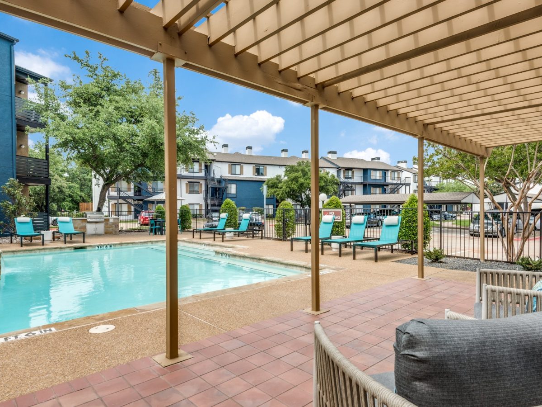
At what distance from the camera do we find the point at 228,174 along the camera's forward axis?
35700mm

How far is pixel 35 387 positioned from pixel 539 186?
1027 inches

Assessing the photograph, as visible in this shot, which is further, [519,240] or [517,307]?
[519,240]

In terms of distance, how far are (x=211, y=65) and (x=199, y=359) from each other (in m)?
2.38

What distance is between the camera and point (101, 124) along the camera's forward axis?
13652mm

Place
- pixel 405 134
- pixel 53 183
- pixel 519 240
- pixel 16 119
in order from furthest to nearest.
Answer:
pixel 53 183 → pixel 16 119 → pixel 519 240 → pixel 405 134

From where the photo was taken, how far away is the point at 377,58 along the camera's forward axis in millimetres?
3142

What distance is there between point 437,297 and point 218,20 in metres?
4.04

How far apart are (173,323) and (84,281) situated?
17.2ft

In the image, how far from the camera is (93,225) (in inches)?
579

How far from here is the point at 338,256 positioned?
26.9 ft

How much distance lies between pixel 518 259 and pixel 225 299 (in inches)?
242

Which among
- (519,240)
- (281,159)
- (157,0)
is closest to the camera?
(157,0)

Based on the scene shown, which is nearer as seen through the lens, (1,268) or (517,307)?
(517,307)

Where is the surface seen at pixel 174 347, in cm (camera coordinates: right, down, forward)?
(-76, 114, 274)

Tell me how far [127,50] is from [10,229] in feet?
43.6

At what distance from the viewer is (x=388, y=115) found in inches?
185

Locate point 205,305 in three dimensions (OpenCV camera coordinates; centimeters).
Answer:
(-80, 126, 426)

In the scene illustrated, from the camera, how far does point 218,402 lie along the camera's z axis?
2.13m

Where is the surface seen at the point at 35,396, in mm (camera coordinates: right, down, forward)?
(-1494, 1228, 2253)

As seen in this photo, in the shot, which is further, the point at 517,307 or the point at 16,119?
the point at 16,119

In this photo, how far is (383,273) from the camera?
597 centimetres

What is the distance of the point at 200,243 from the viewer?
11467 mm
